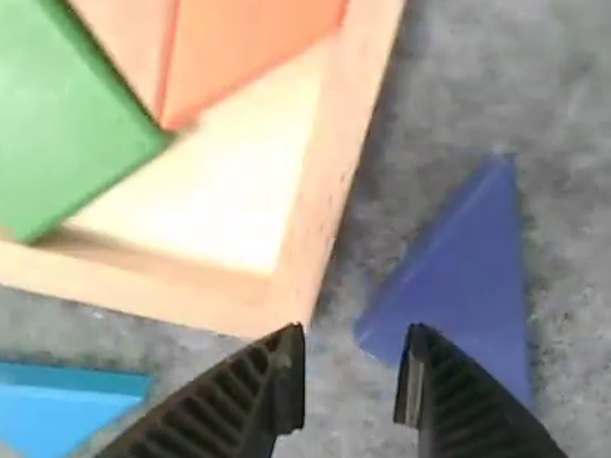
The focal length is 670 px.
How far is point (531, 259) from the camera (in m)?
0.138
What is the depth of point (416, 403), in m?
0.110
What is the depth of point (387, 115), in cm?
12.5
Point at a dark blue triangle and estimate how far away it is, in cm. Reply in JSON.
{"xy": [461, 275], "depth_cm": 13.3}
